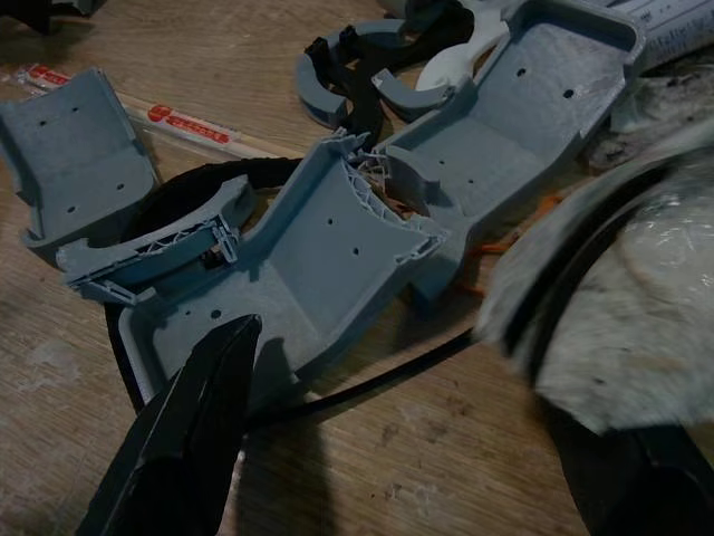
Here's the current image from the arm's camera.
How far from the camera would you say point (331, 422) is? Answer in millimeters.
Approximately 105 mm.

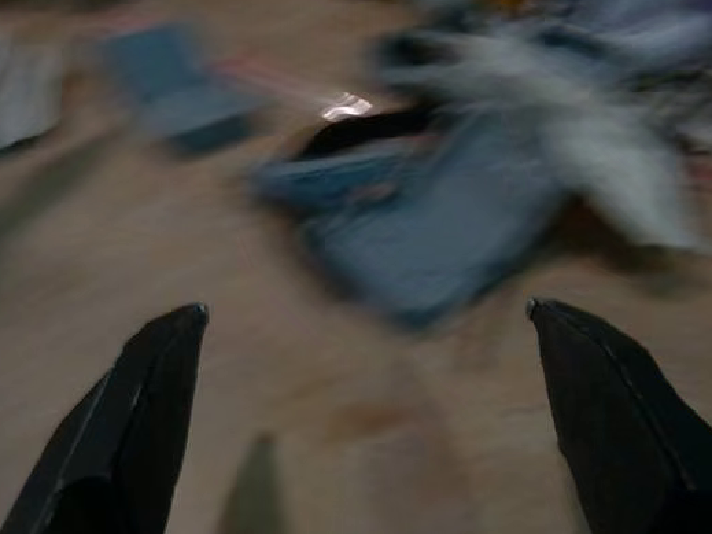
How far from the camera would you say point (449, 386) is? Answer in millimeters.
Approximately 147 mm.

